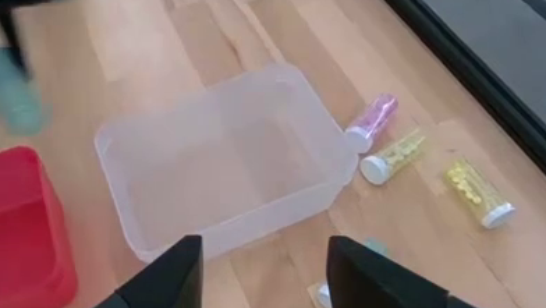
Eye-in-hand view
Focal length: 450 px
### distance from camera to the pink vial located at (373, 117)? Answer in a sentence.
From where the picture was taken, the pink vial located at (373, 117) is about 17.1 in away.

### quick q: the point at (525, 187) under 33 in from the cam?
yes

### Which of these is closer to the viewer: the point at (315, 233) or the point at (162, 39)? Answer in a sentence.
For the point at (315, 233) versus the point at (162, 39), closer to the camera is the point at (315, 233).

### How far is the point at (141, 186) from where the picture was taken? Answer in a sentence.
Looking through the camera, the point at (141, 186) is about 15.7 in away.

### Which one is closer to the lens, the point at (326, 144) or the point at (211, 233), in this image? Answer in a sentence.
Depth-wise, of the point at (326, 144) and the point at (211, 233), the nearer is the point at (211, 233).

